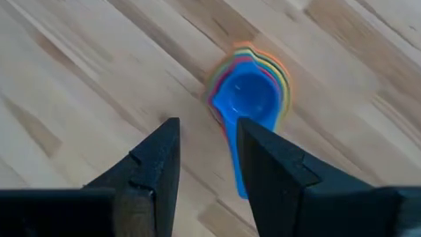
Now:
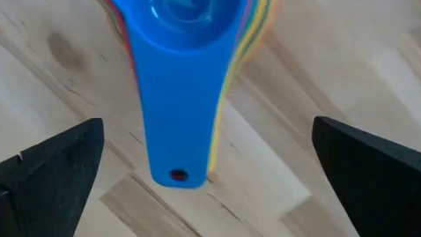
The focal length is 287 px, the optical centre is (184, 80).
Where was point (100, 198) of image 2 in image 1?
[196, 217]
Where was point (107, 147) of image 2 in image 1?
[200, 182]
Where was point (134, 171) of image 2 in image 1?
[218, 196]
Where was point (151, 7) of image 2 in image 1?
[232, 107]
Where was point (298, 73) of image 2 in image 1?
[314, 125]
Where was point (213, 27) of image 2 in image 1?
[264, 113]
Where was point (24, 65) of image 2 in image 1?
[145, 136]
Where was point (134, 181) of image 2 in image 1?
[218, 204]
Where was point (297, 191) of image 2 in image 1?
hidden
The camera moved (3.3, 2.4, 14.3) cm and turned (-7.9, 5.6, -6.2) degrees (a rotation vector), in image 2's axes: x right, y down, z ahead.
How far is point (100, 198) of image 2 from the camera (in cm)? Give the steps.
In image 1: (196, 217)
Lens distortion: small
Without the rotation = (196, 217) rotated by (7.9, -5.6, 6.2) degrees = (156, 170)
Disparity in x = 156 - 100 = 56 px
Pixels from centre = 156 - 184 = -28 px
Depth = (focal length * move right - pixels from centre * move ahead) / disparity = (287 * 3.3 - (-28) * 14.3) / 56 = (947.1 - (-400.4)) / 56 = 1347.5 / 56 = 24.1 cm
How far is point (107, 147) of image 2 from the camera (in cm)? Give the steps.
In image 1: (200, 182)
Lens distortion: small
Without the rotation = (200, 182) rotated by (7.9, -5.6, 6.2) degrees = (163, 139)
Disparity in x = 163 - 107 = 56 px
Pixels from centre = 163 - 184 = -21 px
Depth = (focal length * move right - pixels from centre * move ahead) / disparity = (287 * 3.3 - (-21) * 14.3) / 56 = (947.1 - (-300.3)) / 56 = 1247.4 / 56 = 22.3 cm
